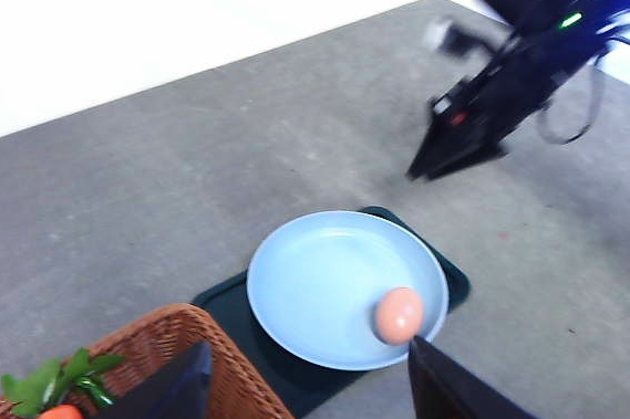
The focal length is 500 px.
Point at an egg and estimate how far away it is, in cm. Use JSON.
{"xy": [399, 311], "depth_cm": 49.1}
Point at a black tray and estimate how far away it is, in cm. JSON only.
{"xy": [303, 385], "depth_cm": 46.5}
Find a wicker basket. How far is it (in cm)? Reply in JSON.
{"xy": [247, 416], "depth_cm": 40.5}
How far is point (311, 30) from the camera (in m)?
0.97
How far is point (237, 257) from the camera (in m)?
0.57
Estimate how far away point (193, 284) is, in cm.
54.4
